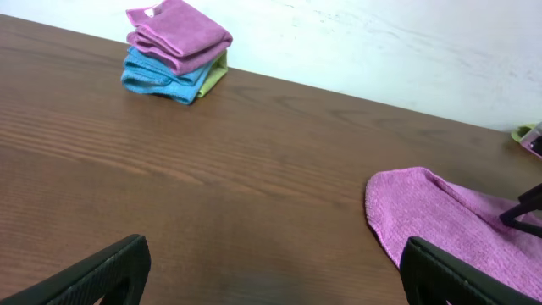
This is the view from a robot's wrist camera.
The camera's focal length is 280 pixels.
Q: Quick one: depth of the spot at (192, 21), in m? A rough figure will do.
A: 0.46 m
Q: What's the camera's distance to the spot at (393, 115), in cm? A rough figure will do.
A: 60 cm
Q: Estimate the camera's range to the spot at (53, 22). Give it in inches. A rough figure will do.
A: 22 in
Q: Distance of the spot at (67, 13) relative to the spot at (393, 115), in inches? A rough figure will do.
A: 28 in
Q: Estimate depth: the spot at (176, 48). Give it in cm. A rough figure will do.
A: 40 cm
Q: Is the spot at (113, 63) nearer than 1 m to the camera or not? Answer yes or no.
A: yes
